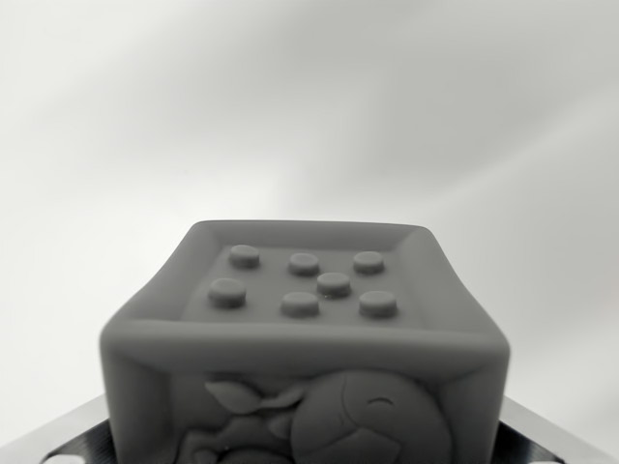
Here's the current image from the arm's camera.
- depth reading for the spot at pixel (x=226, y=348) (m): 0.070
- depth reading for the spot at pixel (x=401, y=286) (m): 0.088
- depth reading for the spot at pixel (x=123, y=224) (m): 0.230
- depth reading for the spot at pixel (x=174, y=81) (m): 0.210
